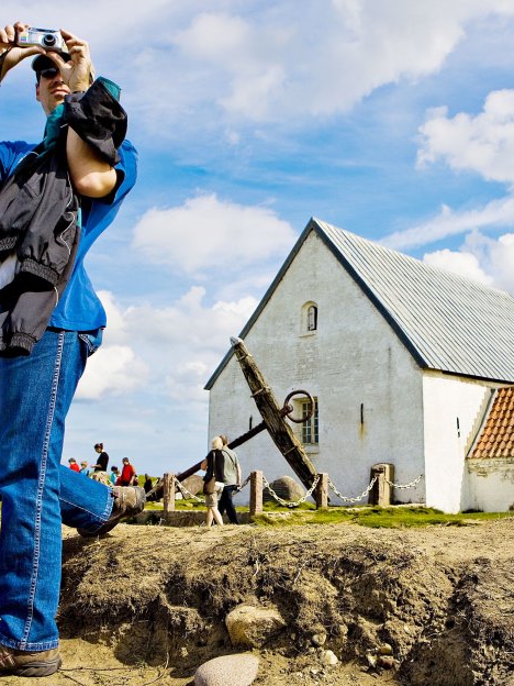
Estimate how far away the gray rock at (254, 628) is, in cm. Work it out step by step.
Endpoints: (224, 624), (285, 624)
Actual size ≈ 36.2 cm
Apparent size = 285 − 224 = 61 px
Focal length ≈ 770 px
Distance from the camera = focal length × actual size ÷ apparent size = 770 × 36.2 ÷ 61 = 457.0 cm
